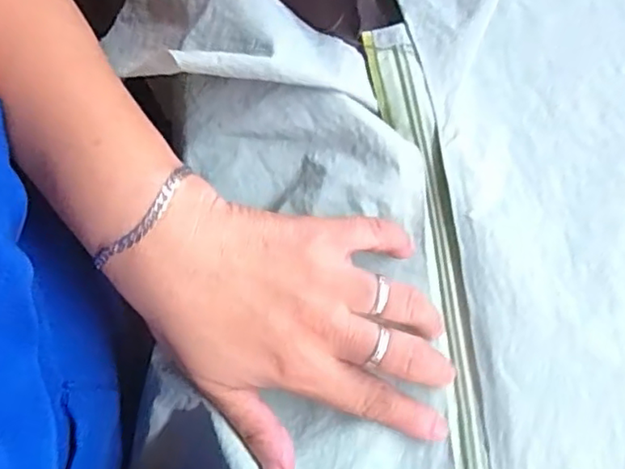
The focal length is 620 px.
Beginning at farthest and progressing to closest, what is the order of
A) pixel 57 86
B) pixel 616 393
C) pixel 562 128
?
pixel 562 128 → pixel 616 393 → pixel 57 86

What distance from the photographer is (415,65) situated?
0.306m

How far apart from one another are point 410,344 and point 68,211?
0.150 metres

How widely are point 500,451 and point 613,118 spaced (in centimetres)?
17.3

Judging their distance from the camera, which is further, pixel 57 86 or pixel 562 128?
pixel 562 128

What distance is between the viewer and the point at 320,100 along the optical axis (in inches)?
11.39

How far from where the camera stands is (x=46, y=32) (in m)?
0.255

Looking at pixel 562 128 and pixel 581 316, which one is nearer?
pixel 581 316

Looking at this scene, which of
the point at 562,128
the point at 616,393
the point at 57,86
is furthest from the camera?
the point at 562,128

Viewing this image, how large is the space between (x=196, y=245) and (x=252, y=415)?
0.079 metres

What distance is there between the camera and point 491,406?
11.34 inches

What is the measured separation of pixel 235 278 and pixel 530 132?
173 mm

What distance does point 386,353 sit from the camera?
258mm

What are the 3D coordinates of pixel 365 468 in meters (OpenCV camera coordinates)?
(0.024, 0.107, 0.278)

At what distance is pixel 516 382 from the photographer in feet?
0.943

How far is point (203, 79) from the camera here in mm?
308

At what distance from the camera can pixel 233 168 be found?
309 mm

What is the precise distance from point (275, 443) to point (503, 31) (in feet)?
0.764

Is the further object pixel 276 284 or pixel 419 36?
pixel 419 36

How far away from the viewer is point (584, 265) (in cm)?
30.1

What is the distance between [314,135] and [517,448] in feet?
0.561

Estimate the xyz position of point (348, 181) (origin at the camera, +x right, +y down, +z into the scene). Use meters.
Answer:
(0.016, -0.024, 0.288)

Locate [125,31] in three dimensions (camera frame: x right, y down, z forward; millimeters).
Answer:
(-112, -121, 373)
